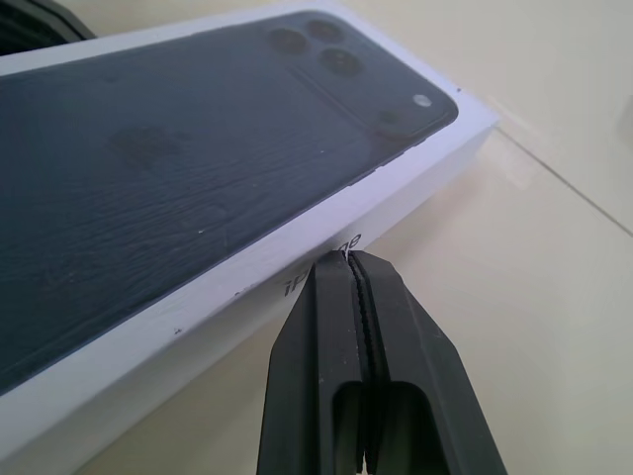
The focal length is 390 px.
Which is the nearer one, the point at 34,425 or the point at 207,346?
the point at 34,425

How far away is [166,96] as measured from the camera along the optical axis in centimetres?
10.7

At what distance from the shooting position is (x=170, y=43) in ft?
0.404

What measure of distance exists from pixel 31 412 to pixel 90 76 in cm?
8.6

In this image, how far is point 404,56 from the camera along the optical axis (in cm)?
14.5

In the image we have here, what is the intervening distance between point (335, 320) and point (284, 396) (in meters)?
0.016

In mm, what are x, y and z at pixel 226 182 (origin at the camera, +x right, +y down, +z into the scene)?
(-21, -13, 94)

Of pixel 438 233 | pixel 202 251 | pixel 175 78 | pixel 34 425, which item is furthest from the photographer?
pixel 438 233

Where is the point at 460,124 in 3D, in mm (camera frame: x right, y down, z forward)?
(49, -37, 127)

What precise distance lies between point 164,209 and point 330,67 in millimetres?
79

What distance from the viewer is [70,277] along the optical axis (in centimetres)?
7.5

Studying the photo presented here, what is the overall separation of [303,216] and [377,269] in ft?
0.072

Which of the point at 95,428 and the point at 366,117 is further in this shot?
the point at 366,117

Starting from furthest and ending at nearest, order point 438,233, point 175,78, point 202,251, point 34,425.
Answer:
point 438,233
point 175,78
point 202,251
point 34,425

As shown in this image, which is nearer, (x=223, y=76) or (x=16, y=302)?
(x=16, y=302)

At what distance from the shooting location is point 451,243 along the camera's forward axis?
165 millimetres

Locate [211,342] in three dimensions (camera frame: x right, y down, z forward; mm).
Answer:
(-22, 23, 84)

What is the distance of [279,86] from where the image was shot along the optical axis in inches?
4.72

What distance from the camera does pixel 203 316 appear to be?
0.075 meters

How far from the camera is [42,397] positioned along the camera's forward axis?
6.3cm

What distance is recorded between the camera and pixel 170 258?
81 millimetres

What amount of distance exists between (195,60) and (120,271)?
0.074 metres

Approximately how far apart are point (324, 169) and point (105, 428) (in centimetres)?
7.6
